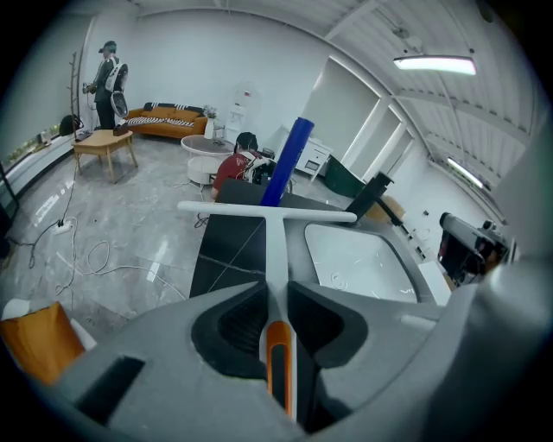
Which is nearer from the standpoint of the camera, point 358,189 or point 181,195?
point 181,195

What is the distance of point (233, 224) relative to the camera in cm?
21.9

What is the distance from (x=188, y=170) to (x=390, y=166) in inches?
202.40

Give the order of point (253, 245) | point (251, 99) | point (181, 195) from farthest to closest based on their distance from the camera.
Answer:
1. point (251, 99)
2. point (181, 195)
3. point (253, 245)

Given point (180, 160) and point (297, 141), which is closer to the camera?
point (297, 141)

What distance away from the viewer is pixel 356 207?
1.184 feet

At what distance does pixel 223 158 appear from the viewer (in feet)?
3.85

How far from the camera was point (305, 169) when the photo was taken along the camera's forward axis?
2571 mm

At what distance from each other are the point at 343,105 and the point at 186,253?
3673 millimetres

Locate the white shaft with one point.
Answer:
[275, 238]

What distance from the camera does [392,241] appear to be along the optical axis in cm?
45.7

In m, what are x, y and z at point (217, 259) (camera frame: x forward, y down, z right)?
(0.168, 0.059, -0.081)

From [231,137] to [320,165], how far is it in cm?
184.6

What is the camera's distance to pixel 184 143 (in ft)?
3.42

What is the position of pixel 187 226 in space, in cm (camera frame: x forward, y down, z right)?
(97.5, 8.0, -74.5)

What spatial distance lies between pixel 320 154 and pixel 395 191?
146.36 inches

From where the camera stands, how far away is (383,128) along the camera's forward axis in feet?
7.90

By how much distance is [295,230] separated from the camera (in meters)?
0.26
